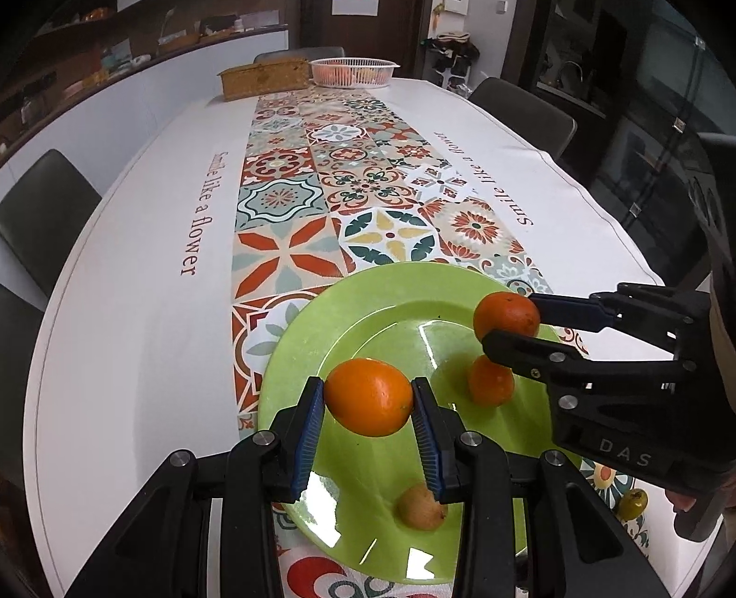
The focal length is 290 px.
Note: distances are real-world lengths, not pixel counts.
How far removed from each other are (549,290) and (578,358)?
182 mm

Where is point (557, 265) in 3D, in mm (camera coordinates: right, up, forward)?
(211, 40, 270)

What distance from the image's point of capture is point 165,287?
222 millimetres

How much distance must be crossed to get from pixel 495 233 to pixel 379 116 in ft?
1.23

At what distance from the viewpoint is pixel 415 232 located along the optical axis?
276 mm

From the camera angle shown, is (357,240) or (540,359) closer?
(540,359)

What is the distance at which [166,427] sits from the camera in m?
0.15

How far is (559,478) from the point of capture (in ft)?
0.17

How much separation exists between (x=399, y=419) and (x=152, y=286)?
0.26 m

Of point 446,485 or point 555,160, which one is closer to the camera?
point 446,485

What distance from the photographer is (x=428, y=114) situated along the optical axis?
0.53m

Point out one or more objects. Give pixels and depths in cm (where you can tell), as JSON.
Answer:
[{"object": "white basket", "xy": [354, 71], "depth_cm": 63.5}, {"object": "small yellow-brown fruit", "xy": [422, 506], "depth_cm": 11.5}, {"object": "small green-yellow fruit", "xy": [633, 504]}, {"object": "wicker box", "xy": [264, 78], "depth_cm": 59.7}, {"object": "green plate", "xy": [371, 317], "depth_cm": 19.9}]

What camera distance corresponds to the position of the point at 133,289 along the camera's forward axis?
21.8 cm

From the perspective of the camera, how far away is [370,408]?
0.322 feet

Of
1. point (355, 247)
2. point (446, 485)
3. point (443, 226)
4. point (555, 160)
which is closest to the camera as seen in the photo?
point (446, 485)

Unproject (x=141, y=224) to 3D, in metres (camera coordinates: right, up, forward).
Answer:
(-0.291, 0.101, 0.278)

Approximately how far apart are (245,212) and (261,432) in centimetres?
27.2

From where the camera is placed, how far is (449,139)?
44.7cm
